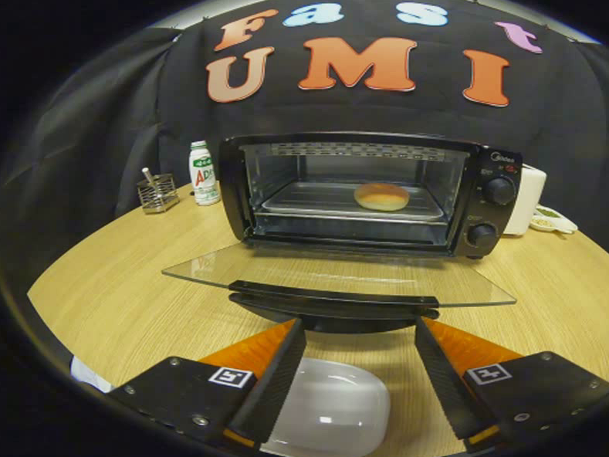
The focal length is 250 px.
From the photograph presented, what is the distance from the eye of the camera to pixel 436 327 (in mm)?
114

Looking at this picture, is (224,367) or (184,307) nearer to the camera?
(224,367)

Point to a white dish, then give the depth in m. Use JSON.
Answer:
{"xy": [329, 414], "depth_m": 0.128}

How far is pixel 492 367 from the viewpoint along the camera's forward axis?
0.058 meters

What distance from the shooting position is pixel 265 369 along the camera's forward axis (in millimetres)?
89

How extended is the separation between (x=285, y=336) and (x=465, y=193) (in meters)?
0.237

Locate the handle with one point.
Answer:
[333,305]

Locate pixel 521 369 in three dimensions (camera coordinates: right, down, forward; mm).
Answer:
(74, 61, 48)

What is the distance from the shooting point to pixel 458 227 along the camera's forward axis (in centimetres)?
24.7

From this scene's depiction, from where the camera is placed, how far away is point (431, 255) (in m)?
0.273

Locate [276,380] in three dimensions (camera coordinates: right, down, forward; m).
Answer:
(-0.017, 0.074, 0.088)

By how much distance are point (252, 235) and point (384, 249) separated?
17.9cm

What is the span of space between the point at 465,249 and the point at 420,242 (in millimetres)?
59

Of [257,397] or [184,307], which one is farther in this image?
[184,307]

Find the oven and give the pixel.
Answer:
[368,191]

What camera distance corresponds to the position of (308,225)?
0.327 metres

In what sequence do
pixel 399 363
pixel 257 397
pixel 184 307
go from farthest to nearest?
pixel 184 307 → pixel 399 363 → pixel 257 397

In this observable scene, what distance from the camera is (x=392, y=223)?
11.48 inches

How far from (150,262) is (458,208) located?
1.471 ft

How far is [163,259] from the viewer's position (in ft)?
1.154
